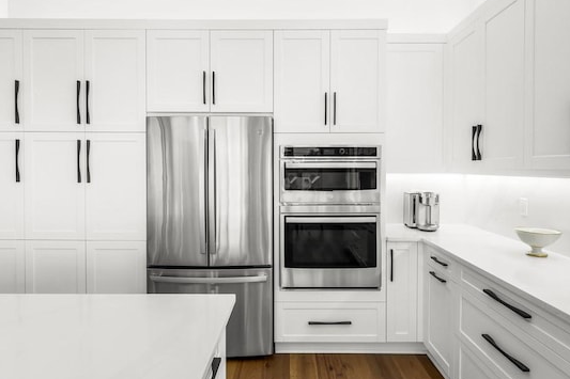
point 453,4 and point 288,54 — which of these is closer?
point 288,54

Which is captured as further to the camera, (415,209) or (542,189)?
(415,209)

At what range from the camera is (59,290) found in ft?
8.76

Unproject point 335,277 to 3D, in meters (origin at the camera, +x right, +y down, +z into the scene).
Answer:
(0.35, 0.61, 2.65)

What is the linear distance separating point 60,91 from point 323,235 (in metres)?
2.07

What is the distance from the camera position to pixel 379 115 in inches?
102

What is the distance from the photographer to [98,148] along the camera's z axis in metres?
2.60

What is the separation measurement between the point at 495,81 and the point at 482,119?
25 centimetres

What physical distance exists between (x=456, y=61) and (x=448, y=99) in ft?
0.93

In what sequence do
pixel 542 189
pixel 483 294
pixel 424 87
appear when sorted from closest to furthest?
pixel 483 294 < pixel 542 189 < pixel 424 87

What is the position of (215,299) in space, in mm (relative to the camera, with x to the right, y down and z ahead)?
(-245, 387, 1345)

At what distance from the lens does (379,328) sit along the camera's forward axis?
8.78ft

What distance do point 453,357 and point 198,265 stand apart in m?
1.68

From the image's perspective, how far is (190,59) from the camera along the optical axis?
2583 millimetres

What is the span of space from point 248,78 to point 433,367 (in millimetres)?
2329

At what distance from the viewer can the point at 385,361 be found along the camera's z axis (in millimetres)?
2640

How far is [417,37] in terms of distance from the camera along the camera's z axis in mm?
2861

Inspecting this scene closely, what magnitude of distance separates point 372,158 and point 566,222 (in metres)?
1.16

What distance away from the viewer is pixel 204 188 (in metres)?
2.56

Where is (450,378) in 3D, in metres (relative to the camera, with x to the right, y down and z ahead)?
(0.98, 1.11, 2.24)

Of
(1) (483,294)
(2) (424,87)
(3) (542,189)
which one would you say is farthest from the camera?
(2) (424,87)

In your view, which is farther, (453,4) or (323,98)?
(453,4)

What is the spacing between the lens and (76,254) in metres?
2.66
